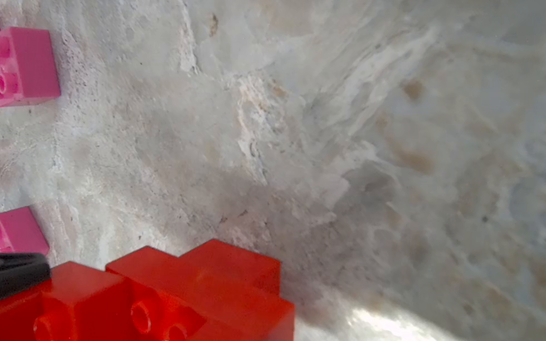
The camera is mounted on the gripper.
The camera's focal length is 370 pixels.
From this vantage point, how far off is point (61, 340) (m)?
~0.102 meters

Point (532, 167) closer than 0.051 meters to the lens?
no

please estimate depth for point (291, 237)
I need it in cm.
~12.7 centimeters

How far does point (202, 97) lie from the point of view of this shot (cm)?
~13.7 centimeters

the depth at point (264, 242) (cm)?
~13.3 centimeters

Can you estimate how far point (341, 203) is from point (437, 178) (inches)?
~1.1 inches

